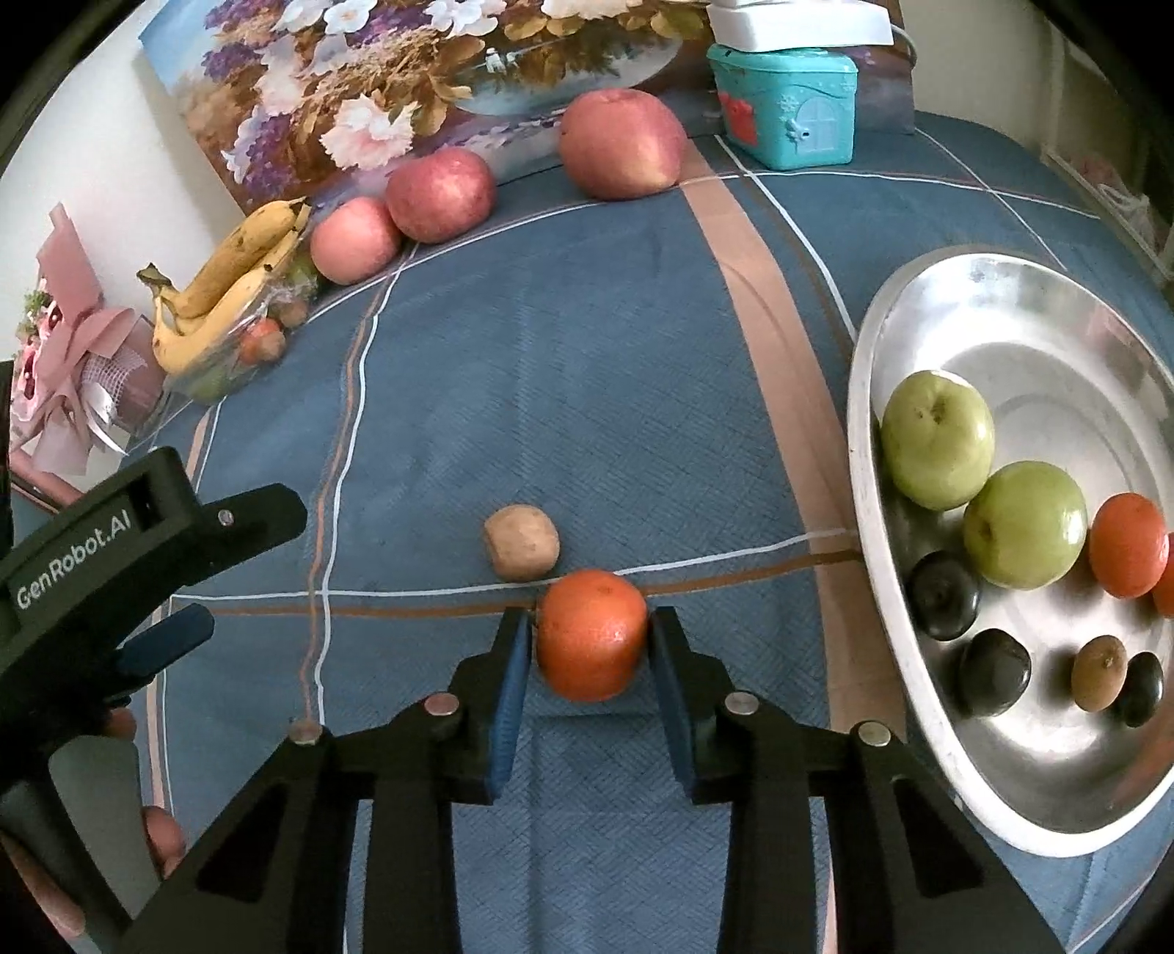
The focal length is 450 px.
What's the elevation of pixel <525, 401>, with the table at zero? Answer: 0.0 cm
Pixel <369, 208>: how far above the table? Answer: 4.1 cm
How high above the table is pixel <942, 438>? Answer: 4.1 cm
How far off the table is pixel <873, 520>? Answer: 2.9 cm
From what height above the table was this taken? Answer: 13.7 cm
